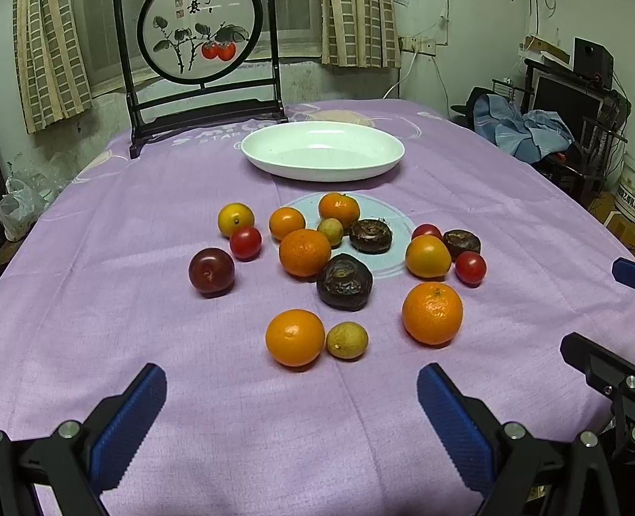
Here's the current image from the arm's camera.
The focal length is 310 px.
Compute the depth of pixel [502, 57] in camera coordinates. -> 114.7 centimeters
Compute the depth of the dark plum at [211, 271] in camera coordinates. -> 23.1 centimeters
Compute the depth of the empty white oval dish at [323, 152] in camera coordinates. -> 49.0 centimeters
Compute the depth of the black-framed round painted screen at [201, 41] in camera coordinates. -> 51.0 centimeters
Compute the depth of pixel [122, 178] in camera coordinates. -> 43.9 centimeters
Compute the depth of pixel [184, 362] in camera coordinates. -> 19.1 centimeters
